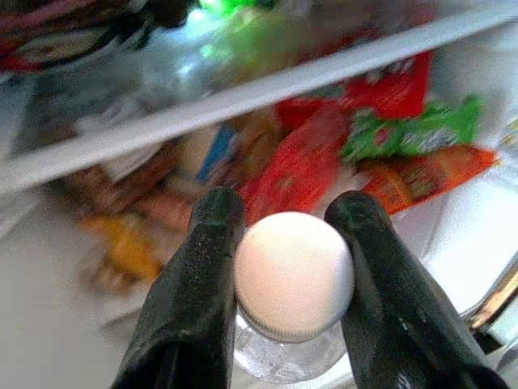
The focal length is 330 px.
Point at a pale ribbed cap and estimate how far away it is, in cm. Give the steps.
Position in the image: (294, 263)
Endpoints: (294, 212), (294, 341)
Span in pixels = 341 - 212 = 129 px
Actual span ≈ 2.8 cm
Distance from the camera = focal length × actual span / span in pixels = 330 × 2.8 / 129 = 7.2 cm
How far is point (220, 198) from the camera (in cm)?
9.0
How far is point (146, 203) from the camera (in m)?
0.410
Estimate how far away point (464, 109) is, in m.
0.380
